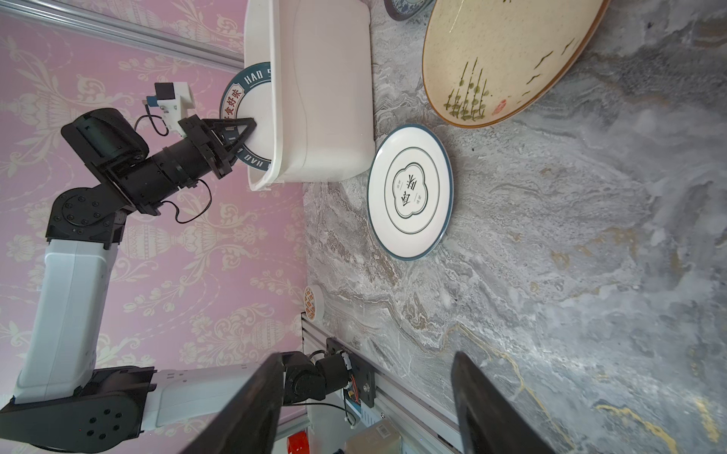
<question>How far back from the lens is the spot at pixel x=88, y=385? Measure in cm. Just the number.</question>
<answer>34</answer>
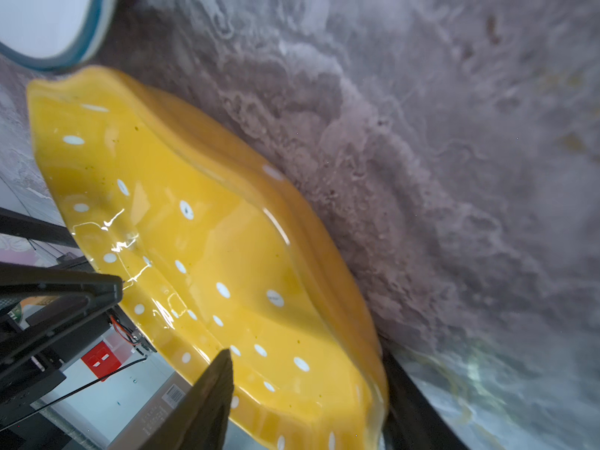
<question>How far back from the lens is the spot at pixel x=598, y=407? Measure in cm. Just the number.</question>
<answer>6</answer>
